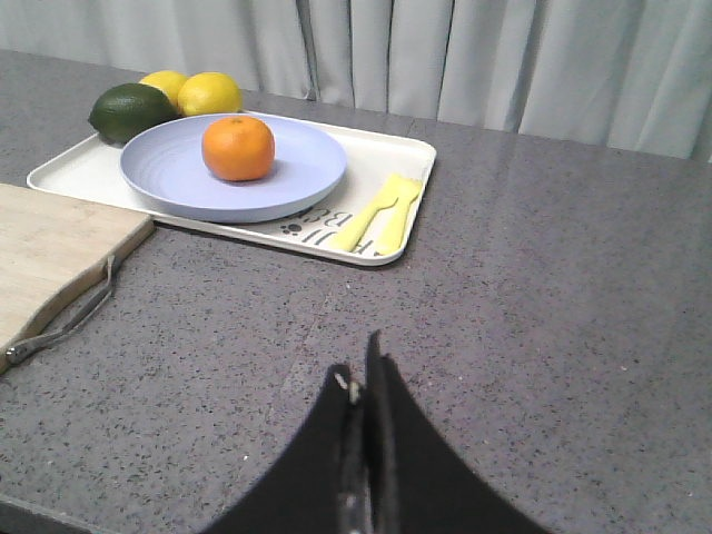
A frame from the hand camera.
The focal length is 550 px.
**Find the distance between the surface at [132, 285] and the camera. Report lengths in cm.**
Approximately 43.0 cm.

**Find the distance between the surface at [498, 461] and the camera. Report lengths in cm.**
Approximately 32.6 cm.

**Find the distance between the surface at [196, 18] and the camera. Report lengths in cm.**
Approximately 77.7 cm.

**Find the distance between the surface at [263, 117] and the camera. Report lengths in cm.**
Approximately 65.6 cm.

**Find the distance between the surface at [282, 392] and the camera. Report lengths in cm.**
Approximately 35.5 cm.

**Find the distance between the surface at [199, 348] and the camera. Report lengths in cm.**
Approximately 38.0 cm.

